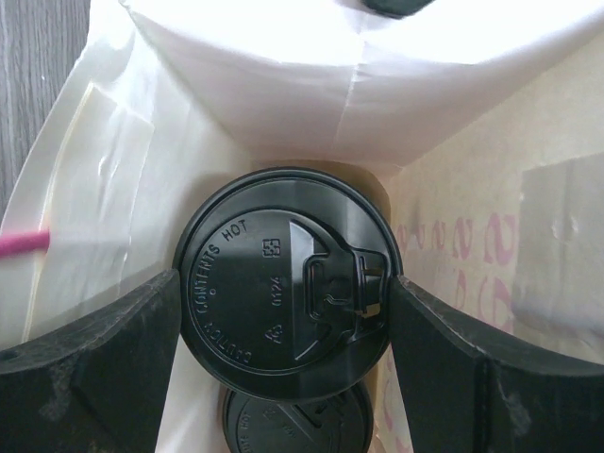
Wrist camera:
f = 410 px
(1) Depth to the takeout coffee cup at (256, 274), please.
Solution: About 0.142 metres.
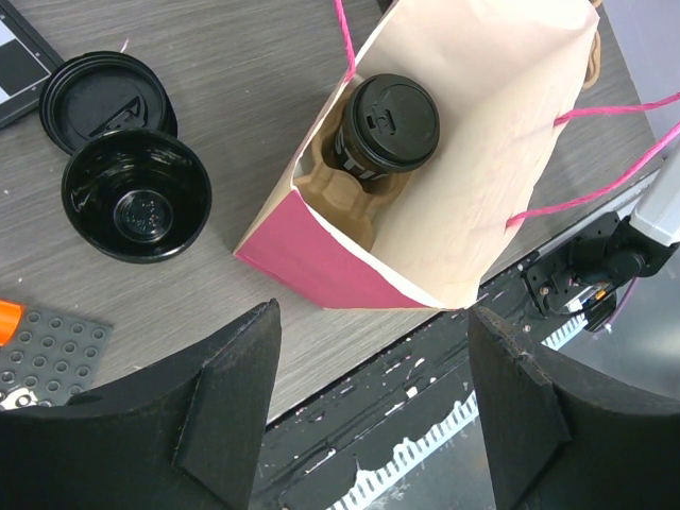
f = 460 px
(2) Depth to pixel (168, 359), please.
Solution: About 0.100 metres.
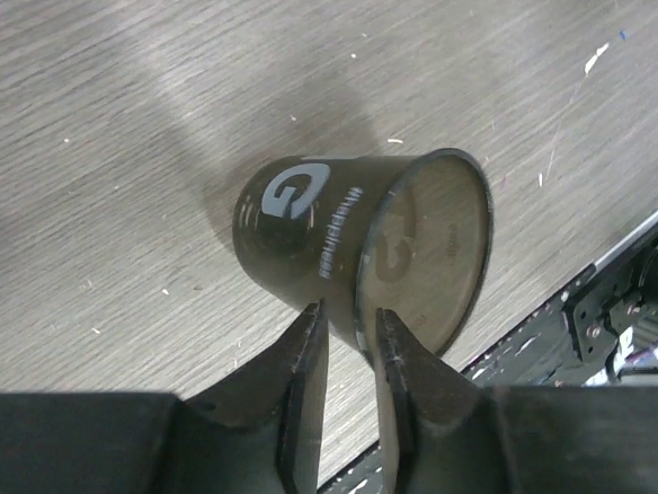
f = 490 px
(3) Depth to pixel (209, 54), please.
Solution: About 0.219 metres.
